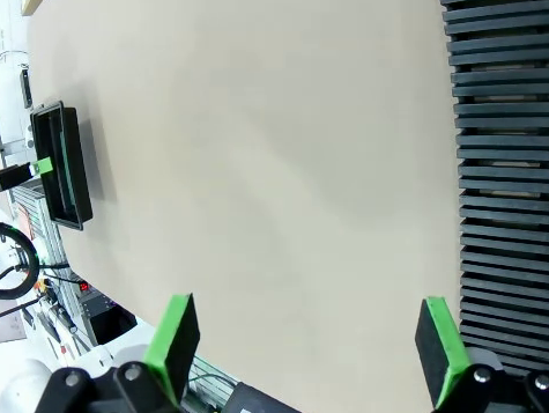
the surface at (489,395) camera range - 7.8 cm.
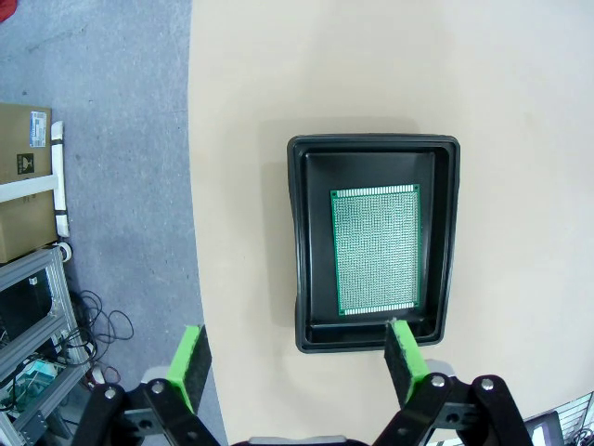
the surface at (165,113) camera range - 108.7 cm.
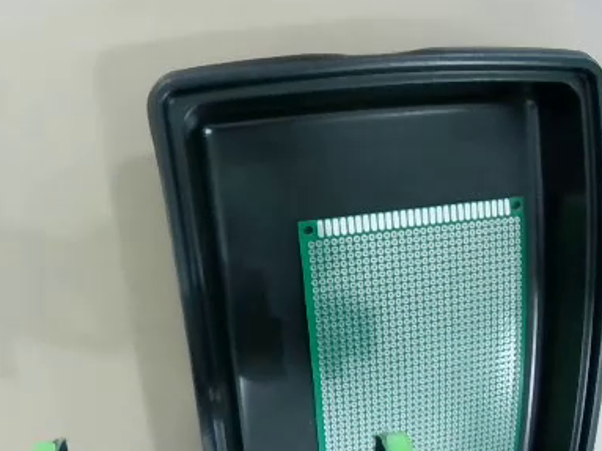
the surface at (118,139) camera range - 17.1 cm.
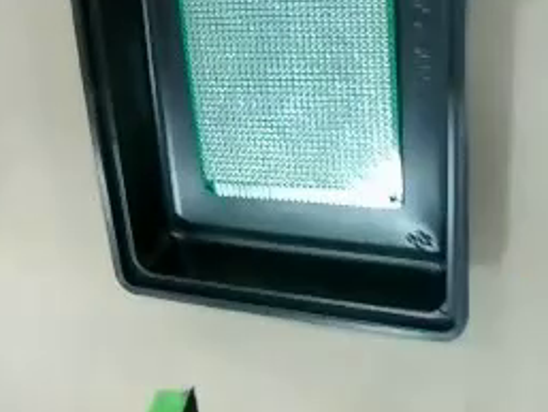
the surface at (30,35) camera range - 30.4 cm.
